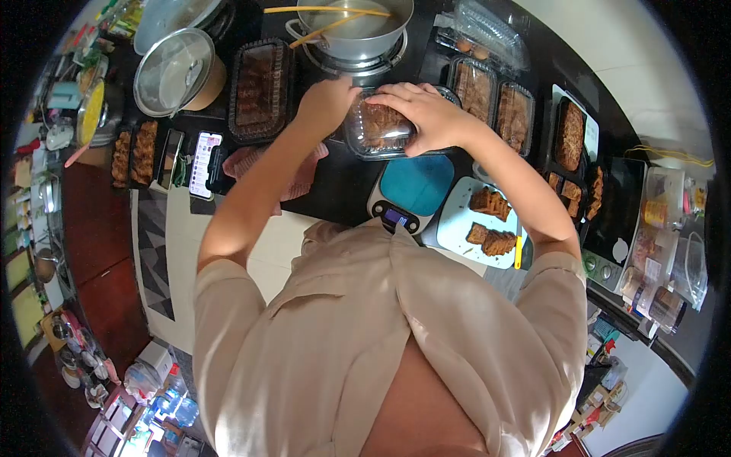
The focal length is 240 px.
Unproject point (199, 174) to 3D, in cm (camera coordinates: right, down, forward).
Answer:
(-41.0, -14.6, 46.2)

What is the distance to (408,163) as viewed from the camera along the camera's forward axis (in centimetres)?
46.8

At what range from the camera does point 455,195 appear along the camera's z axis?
0.522m

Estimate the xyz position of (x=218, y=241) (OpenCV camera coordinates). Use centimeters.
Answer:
(-18.3, 0.9, 25.3)

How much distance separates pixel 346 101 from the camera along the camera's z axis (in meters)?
0.314

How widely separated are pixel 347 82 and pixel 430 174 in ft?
0.855

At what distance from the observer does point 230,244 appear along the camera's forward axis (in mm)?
261

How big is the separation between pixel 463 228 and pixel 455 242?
4.0 cm

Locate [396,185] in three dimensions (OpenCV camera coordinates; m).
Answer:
(0.068, -0.103, 0.489)

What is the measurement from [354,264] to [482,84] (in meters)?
0.507

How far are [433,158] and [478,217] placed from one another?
199 millimetres

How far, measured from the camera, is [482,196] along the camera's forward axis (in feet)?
1.629

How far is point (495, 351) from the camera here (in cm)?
17.4

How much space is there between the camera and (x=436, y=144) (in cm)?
31.1

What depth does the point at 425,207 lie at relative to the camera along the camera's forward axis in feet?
1.670

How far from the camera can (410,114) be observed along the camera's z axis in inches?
12.03

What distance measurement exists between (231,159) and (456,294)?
488 mm

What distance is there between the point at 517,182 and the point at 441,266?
0.512ft
